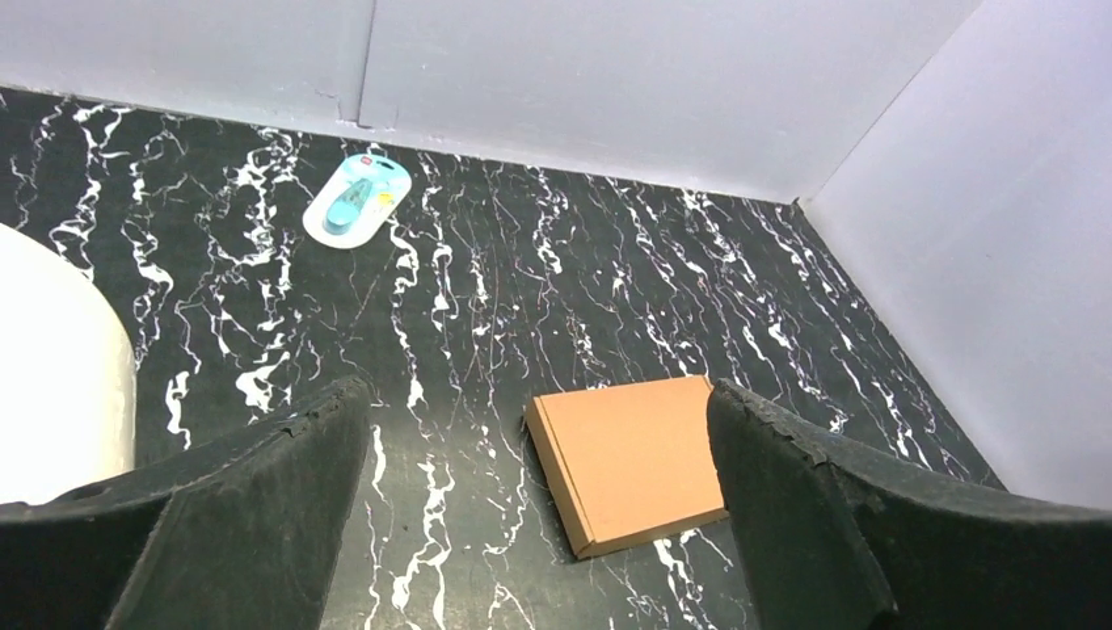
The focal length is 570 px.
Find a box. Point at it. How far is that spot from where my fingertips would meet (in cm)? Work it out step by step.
Where the fingertips would meet: pixel (536, 388), depth ≈ 14.9 cm
Box: pixel (619, 436), depth ≈ 49.8 cm
Ahead = object depth - fingertip depth = 49.8 - 14.9 = 34.9 cm
Right of the fingertips ≈ 6.7 cm
Down from the fingertips ≈ 8.4 cm
Straight-line distance = sqrt(ahead^2 + right^2 + down^2) = sqrt(34.9^2 + 6.7^2 + 8.4^2) = 36.5 cm
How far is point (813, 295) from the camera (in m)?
0.826
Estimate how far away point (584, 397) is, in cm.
51.0
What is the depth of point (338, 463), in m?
0.126
